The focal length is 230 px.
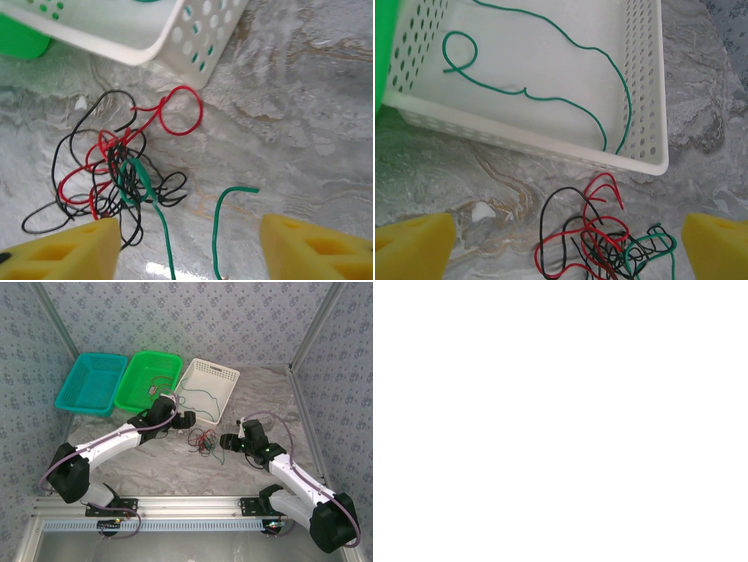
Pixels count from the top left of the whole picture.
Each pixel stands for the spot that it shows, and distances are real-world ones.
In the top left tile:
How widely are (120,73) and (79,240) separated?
213 millimetres

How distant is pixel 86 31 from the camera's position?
11.32 inches

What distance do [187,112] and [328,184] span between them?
122 mm

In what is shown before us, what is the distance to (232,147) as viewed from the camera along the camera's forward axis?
18.2cm

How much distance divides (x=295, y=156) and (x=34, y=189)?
302 millimetres

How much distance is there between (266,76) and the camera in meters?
0.179

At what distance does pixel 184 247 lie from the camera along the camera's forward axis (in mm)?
185

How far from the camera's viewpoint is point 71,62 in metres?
0.296

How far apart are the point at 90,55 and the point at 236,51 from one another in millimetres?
186

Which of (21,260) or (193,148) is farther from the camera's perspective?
(193,148)

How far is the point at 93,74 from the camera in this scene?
272 millimetres

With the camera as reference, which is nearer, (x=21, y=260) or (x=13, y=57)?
(x=21, y=260)

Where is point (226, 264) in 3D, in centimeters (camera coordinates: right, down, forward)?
(2.9, 9.3, 16.9)

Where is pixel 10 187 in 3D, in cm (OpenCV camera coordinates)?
(-24.4, 6.5, 31.0)

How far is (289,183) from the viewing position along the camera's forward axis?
16.0 cm

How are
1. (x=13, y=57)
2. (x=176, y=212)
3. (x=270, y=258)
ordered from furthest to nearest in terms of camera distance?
1. (x=13, y=57)
2. (x=176, y=212)
3. (x=270, y=258)

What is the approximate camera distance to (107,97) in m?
0.255
